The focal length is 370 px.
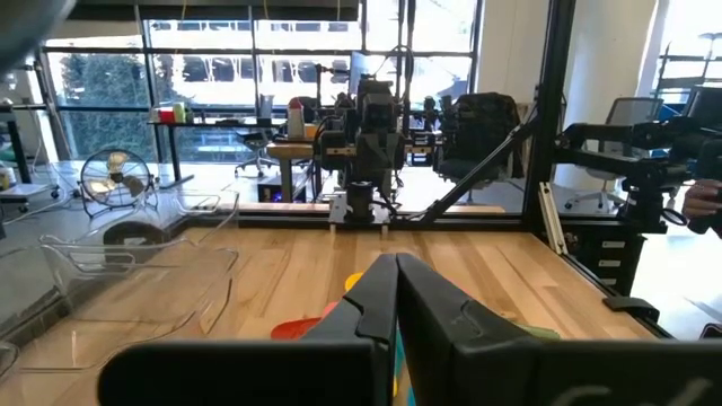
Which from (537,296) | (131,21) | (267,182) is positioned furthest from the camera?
(131,21)

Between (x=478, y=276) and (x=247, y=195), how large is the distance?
3227 mm

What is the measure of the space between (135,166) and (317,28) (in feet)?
7.781

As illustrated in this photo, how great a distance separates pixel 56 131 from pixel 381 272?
526.9 centimetres

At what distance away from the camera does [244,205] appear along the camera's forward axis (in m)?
0.870

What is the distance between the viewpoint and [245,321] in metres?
0.450

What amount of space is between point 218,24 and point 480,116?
313.7 cm

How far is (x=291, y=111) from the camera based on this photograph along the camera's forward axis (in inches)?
83.47

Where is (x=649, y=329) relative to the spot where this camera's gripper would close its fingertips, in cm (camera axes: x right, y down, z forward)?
(33.8, 13.1, 33.0)

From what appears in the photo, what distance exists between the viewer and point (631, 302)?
484 millimetres

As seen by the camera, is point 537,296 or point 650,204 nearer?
point 537,296

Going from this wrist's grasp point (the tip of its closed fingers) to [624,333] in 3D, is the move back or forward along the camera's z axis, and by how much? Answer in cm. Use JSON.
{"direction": "forward", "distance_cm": 32.6}

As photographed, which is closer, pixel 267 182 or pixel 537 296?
pixel 537 296

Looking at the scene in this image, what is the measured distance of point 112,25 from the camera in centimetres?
404.8

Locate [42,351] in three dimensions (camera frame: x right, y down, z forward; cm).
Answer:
(-34.7, 15.6, 39.1)

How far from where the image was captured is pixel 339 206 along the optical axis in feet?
2.643

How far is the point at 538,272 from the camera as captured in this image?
588mm

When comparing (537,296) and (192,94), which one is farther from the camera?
(192,94)

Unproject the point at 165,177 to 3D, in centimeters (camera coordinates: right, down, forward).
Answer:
(-221.8, -32.5, 406.8)

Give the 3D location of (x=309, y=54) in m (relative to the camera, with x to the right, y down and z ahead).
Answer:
(-0.600, -1.696, 4.067)

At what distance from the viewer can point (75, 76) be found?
13.424 feet

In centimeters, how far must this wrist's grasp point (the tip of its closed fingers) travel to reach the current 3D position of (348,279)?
45.3

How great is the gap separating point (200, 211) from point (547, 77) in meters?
0.753

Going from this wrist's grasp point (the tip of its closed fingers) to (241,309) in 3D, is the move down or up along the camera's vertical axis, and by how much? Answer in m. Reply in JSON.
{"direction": "down", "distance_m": 0.116}

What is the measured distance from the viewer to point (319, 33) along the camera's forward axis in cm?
401.2

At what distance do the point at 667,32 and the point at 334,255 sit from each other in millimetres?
4614

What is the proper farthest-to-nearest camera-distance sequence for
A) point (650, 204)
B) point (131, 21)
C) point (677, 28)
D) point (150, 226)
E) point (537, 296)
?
point (131, 21), point (677, 28), point (650, 204), point (150, 226), point (537, 296)
